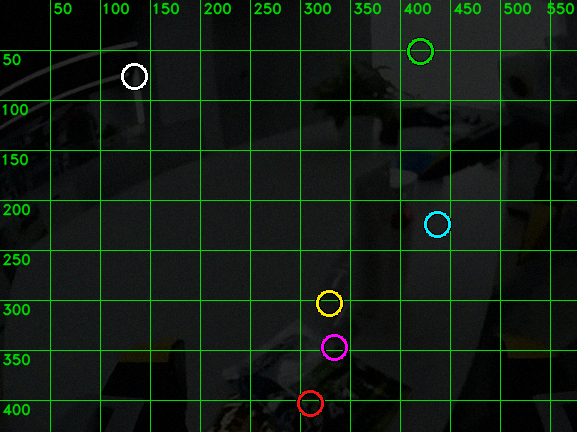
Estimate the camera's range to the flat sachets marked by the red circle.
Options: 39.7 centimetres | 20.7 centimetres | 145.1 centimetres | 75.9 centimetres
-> 20.7 centimetres
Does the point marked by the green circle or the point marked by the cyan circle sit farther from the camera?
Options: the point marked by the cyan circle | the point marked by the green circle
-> the point marked by the green circle
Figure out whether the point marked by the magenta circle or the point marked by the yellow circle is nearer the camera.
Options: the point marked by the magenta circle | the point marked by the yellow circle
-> the point marked by the magenta circle
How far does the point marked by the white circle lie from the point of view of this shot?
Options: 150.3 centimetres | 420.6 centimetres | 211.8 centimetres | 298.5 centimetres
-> 420.6 centimetres
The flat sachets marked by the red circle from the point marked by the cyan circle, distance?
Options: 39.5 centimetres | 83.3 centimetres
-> 39.5 centimetres
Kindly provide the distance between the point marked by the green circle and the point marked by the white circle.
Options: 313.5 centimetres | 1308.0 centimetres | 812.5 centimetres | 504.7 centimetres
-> 504.7 centimetres
